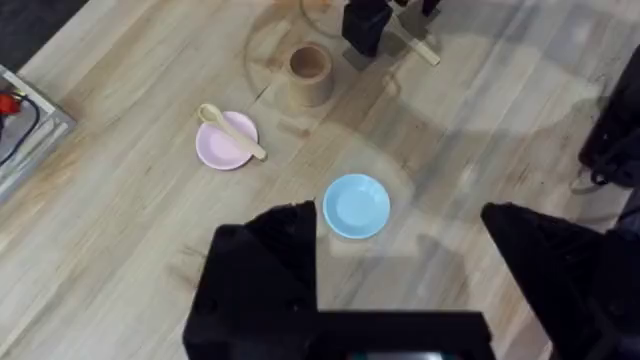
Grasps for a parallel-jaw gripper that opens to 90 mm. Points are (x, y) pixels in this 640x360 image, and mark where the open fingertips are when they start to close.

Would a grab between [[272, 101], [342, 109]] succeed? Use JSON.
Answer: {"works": false, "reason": "slips"}

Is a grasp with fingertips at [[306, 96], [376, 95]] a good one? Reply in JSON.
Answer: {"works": false, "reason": "finger_hits_object"}

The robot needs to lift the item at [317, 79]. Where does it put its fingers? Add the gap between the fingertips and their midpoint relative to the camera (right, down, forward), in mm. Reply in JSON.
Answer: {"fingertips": [[279, 80], [341, 73]], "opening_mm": 79, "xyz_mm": [-8, -136, 462]}

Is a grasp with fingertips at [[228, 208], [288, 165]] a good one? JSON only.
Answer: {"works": false, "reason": "misses"}

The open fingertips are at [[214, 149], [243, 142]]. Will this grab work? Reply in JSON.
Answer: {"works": false, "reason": "too_narrow"}

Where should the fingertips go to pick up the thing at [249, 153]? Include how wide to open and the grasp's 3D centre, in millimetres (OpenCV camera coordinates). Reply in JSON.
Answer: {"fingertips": [[195, 158], [254, 120]], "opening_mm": 90, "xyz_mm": [-118, -57, 470]}

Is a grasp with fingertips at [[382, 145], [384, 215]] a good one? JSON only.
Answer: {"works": false, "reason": "finger_hits_object"}

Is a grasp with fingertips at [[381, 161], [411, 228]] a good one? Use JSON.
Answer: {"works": false, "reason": "misses"}

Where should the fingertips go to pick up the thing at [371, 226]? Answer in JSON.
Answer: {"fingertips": [[319, 197], [392, 217]]}

